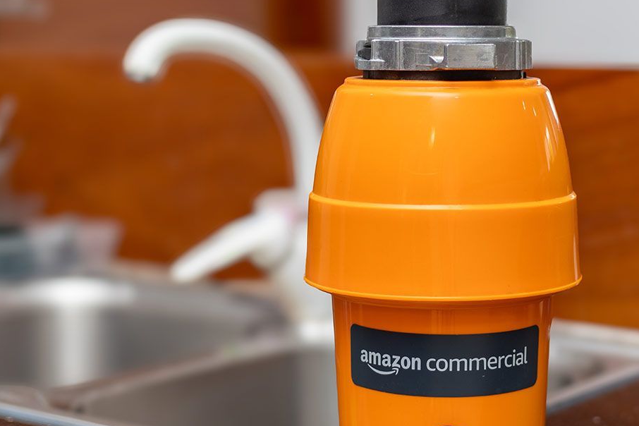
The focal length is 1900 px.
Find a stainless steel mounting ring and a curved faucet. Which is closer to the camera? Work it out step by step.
Stainless steel mounting ring: pixel (443, 47), depth ≈ 125.4 cm
Curved faucet: pixel (270, 207), depth ≈ 187.8 cm
Compare the depths: 125.4 < 187.8
Answer: stainless steel mounting ring
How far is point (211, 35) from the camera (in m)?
1.77
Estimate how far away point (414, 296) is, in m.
1.24
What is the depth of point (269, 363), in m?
1.81
